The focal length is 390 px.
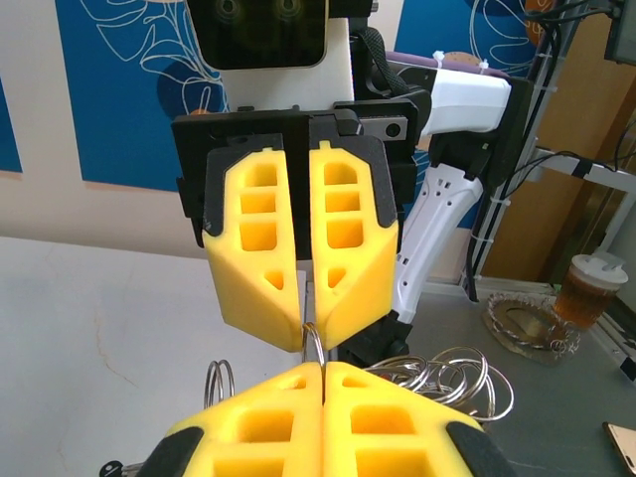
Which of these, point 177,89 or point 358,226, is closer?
point 358,226

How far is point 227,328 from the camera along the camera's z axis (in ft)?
2.061

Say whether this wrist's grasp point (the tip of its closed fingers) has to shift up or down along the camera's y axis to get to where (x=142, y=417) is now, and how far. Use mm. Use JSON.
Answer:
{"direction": "down", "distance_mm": 185}

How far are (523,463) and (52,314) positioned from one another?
700mm

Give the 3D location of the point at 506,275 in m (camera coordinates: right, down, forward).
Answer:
(0.529, 0.107, 1.096)

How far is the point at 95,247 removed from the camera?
0.772m

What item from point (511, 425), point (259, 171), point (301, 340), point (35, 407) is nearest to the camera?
point (301, 340)

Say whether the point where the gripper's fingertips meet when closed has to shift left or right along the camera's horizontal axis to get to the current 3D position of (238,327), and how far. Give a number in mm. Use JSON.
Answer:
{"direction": "left", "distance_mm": 25}

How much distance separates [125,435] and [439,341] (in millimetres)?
486

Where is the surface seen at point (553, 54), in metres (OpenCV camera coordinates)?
(0.367, -0.288, 0.606)

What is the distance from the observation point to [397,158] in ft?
0.549

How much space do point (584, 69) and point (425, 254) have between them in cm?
69.3

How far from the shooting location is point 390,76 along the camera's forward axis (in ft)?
0.800

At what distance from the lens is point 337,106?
0.159 metres

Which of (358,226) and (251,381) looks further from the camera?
(251,381)

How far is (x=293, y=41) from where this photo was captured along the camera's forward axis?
0.131 m

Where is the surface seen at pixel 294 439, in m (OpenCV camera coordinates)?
(-0.004, 0.032, 0.062)

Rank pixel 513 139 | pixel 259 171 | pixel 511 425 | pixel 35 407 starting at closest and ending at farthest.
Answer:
pixel 259 171 < pixel 513 139 < pixel 35 407 < pixel 511 425

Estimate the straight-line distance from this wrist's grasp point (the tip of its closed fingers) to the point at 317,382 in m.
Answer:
0.015

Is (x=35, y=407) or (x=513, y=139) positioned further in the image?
(x=35, y=407)

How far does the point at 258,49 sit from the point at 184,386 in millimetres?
496

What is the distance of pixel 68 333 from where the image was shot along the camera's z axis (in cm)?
57.3

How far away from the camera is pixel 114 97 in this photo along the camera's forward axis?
26.51 inches

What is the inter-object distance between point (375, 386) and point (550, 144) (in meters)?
1.023

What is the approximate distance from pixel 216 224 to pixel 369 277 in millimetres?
47

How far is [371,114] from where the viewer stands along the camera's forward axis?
161 millimetres

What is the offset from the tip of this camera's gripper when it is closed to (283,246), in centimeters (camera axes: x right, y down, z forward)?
(-1.1, -3.2, 1.7)
